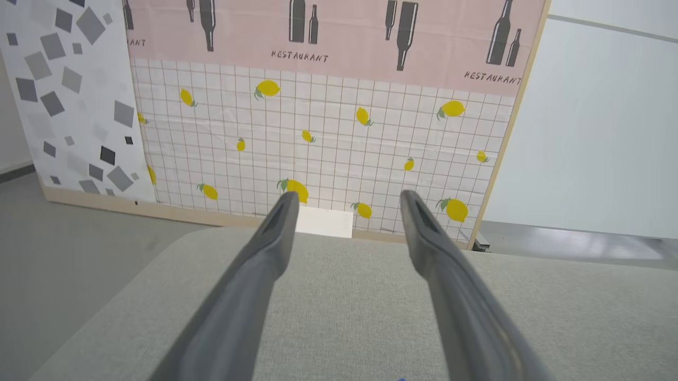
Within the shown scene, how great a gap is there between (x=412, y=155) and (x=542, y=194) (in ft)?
2.195

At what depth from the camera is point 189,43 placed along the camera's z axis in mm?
793

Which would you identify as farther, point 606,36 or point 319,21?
point 606,36

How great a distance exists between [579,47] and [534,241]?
2.663ft

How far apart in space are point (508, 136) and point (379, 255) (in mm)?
692

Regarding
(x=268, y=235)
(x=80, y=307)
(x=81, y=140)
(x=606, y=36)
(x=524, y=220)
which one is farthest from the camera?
(x=524, y=220)

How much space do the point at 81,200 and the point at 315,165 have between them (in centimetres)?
107.5

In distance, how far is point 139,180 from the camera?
1017mm

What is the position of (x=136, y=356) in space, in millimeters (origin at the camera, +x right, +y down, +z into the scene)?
(-204, 180, 251)

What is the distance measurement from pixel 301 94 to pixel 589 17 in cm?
103.0

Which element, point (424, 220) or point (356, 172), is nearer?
point (424, 220)

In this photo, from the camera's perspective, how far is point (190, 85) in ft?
2.777

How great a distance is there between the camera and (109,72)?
0.849 metres

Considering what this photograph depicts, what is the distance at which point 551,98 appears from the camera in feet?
3.073

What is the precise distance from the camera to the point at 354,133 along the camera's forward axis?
86.8 cm

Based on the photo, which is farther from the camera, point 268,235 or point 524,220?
point 524,220

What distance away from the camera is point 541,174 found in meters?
1.048

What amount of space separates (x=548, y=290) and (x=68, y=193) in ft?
5.472

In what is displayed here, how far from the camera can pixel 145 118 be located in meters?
0.907

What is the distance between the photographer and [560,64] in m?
0.894

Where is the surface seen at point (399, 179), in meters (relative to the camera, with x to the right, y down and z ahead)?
(0.219, -0.006, 0.916)

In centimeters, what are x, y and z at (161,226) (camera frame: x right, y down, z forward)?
(-73.3, 19.1, 106.2)

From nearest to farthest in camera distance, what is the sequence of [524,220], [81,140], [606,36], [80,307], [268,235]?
[268,235] → [80,307] → [606,36] → [81,140] → [524,220]
